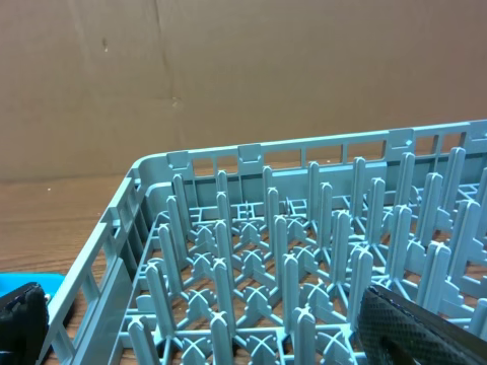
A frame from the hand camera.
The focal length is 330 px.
Compared with the jaws, the grey dish rack at [323, 222] is off to the right.
The forward distance from the fingertips along the tool axis to the grey dish rack at [323, 222] is 8.7 inches.
